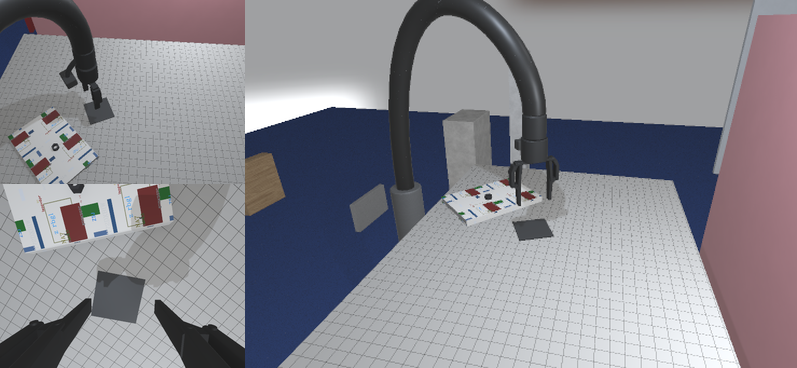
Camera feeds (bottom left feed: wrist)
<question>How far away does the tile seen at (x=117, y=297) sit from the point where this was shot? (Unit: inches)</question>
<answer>7.4</answer>
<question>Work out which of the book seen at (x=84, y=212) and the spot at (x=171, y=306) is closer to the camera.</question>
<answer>book seen at (x=84, y=212)</answer>
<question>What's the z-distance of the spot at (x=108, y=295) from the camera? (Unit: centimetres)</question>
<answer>18.9</answer>
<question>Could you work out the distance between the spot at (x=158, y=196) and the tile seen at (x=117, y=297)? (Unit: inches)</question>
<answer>6.7</answer>
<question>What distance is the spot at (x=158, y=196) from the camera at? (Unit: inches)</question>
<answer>6.1</answer>
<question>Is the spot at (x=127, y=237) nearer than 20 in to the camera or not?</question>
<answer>Yes.</answer>
